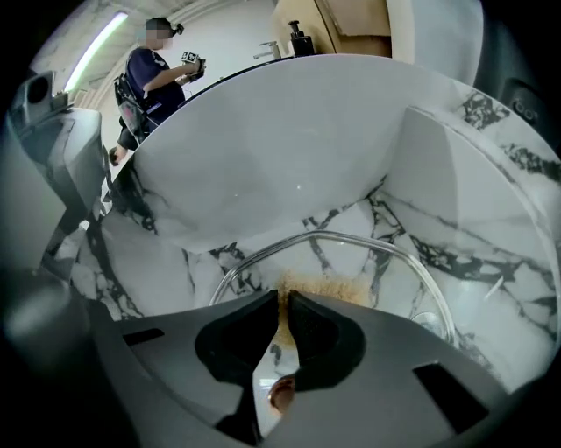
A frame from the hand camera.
[request] Please tell me the depth of the surface at x=208, y=201 as seen from the camera.
[reply] 12.4cm
[request] What's the depth to the surface at x=185, y=247?
[reply] 17.6cm
[request] Taking depth into account, what's the distance between the surface at x=206, y=278 and the surface at x=244, y=185?
[reply] 15.4cm
[request] How much distance separates the camera from the surface at x=244, y=185?
[reply] 12.0cm
[request] Tell me how far into the scene the surface at x=206, y=278 sits, measured from the camera.
[reply] 17.6cm
[request] Along the viewing direction, how far away is the surface at x=160, y=235?
[reply] 14.1cm
[request] checking depth order, the surface at x=395, y=173 or the surface at x=173, y=141 nearer the camera?
[reply] the surface at x=173, y=141
